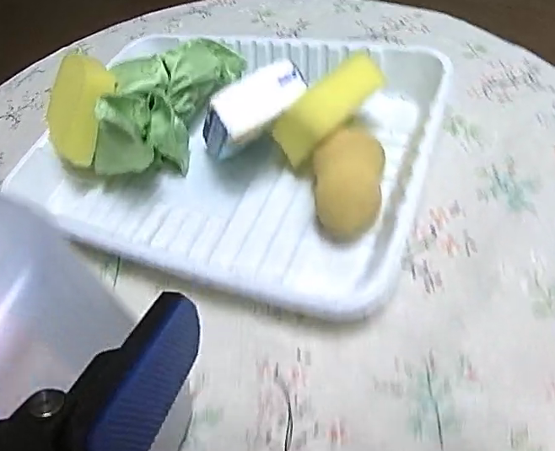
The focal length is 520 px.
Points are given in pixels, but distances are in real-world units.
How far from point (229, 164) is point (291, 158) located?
5.4 centimetres

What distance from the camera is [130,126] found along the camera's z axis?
10.59 inches

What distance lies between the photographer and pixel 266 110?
26.8 cm

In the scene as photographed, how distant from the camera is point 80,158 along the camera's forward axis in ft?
1.04

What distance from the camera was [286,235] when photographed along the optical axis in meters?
0.28

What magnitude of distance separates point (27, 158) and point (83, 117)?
0.226 feet

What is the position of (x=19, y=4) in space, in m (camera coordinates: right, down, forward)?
(-1.263, -0.962, 2.064)

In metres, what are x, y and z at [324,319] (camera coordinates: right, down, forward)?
(0.021, 0.046, 0.247)

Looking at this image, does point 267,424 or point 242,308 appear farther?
point 242,308

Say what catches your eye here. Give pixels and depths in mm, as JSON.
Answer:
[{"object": "tissue pack", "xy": [255, 107], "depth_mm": 266}, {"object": "white ribbed tray", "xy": [380, 271], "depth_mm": 220}, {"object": "crumpled green cloth", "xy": [161, 102], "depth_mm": 309}, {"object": "round bench", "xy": [549, 212], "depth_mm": 247}, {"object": "rounded tan sponge", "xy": [350, 191], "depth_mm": 253}]

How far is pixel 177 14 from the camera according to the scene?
1.583ft

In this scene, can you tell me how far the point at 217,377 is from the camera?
24.2cm

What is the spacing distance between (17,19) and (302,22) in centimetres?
204.1

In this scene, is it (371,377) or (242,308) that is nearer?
(371,377)

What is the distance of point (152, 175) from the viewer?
340mm

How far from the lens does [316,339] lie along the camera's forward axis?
24.1 cm

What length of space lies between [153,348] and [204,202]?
0.21 metres
